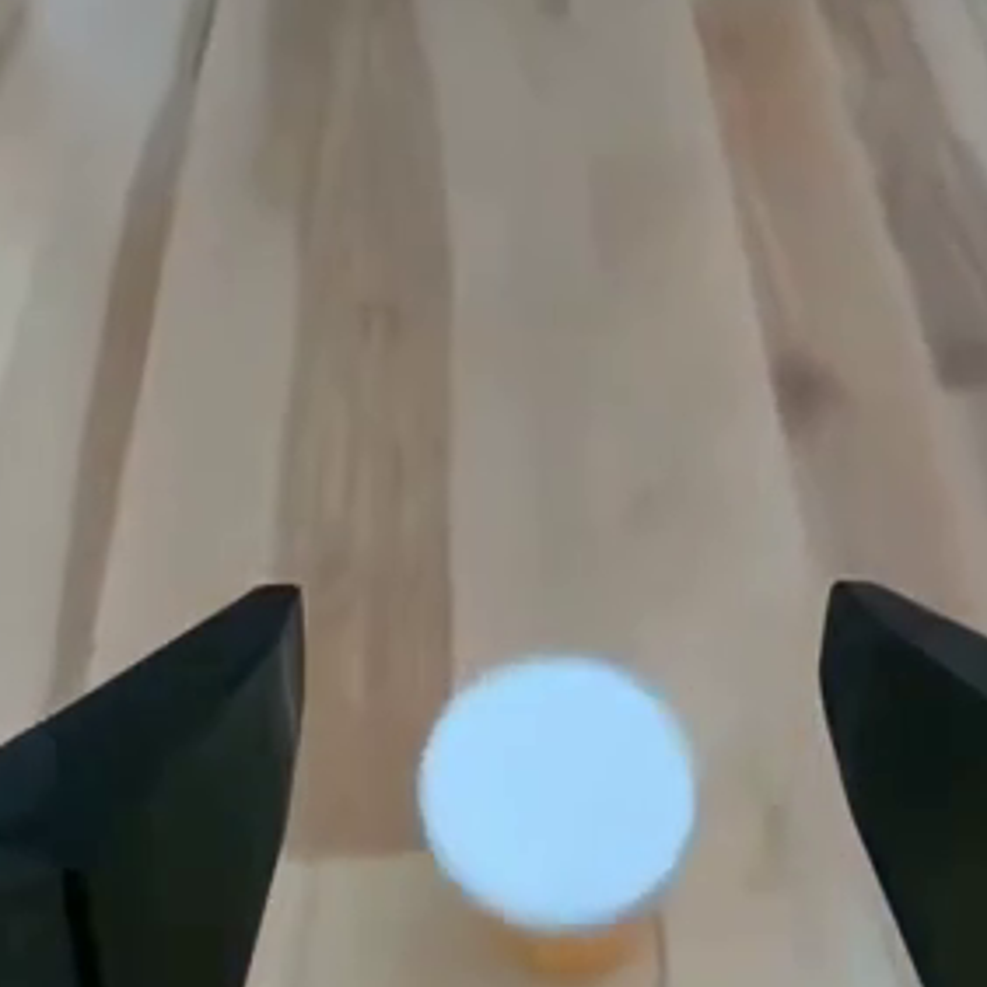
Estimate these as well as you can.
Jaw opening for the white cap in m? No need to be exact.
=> 0.04 m.
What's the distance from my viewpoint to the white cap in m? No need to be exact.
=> 0.19 m.
